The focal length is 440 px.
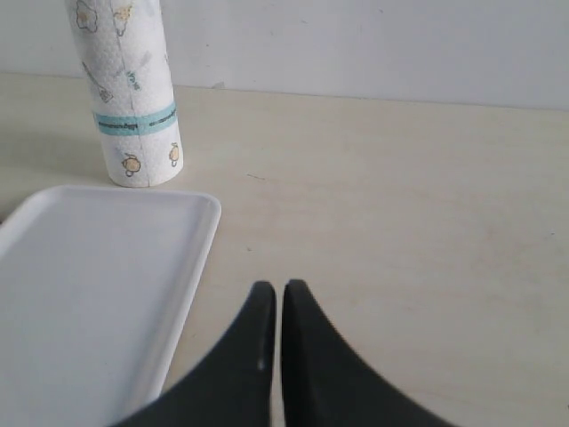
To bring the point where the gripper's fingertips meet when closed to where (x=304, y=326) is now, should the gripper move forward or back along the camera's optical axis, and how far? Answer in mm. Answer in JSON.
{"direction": "back", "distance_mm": 29}

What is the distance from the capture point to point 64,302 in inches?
13.44

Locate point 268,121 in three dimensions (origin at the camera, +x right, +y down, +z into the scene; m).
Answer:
(-0.021, -0.101, 0.600)

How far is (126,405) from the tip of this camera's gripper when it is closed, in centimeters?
20.8

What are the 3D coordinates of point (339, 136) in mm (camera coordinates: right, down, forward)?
(72, -75, 562)

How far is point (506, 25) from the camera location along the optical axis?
56.6cm

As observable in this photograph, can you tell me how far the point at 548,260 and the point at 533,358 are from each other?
0.359 ft

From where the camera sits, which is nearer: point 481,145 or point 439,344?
point 439,344

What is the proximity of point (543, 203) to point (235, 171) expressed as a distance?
1.054 feet

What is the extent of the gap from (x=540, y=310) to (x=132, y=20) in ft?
1.330

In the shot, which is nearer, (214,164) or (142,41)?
(142,41)

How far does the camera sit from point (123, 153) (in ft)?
1.467

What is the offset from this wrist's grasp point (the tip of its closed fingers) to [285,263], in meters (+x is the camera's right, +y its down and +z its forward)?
(0.003, 0.027, 0.254)

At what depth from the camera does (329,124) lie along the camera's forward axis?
0.593m

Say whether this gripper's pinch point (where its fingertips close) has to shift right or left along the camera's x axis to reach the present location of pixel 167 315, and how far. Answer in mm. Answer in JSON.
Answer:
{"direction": "left", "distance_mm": 86}

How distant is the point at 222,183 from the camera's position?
0.476 meters

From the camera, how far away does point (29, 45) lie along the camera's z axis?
2.371 ft

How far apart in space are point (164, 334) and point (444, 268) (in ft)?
0.754

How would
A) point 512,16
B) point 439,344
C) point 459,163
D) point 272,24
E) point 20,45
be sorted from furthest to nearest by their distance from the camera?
point 20,45 → point 272,24 → point 512,16 → point 459,163 → point 439,344

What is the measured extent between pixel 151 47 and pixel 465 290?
343 millimetres

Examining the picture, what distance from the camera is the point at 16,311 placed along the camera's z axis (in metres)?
0.335

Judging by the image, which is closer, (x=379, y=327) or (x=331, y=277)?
(x=379, y=327)

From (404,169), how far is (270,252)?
0.201m

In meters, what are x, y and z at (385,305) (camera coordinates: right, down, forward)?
(0.078, 0.085, 0.337)

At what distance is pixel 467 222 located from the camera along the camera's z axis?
41.8 centimetres

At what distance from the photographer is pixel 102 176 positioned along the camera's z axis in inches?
19.28

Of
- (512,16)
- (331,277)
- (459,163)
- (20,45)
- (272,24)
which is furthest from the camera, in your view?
(20,45)
